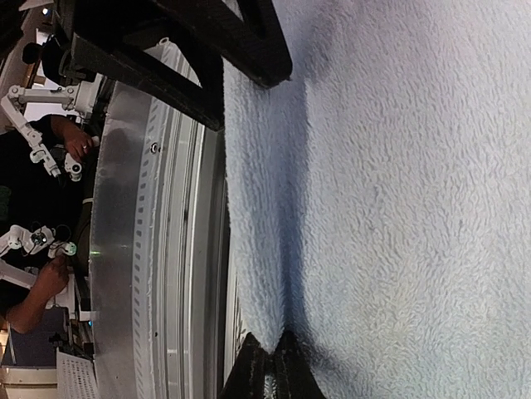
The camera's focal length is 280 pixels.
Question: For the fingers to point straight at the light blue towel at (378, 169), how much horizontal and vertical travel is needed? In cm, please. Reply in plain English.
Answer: For the TCP to aim directly at the light blue towel at (378, 169), the required in-plane correction is 2.9 cm to the right and 6.3 cm up.

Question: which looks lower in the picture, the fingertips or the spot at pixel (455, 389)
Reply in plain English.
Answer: The spot at pixel (455, 389) is lower in the picture.

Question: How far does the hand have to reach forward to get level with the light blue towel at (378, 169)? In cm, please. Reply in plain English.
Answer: The fingertips would draw level with the light blue towel at (378, 169) after a forward move of 0.7 cm.

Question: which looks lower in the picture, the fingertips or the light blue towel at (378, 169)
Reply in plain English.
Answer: In the picture, the fingertips appear lower than the light blue towel at (378, 169).

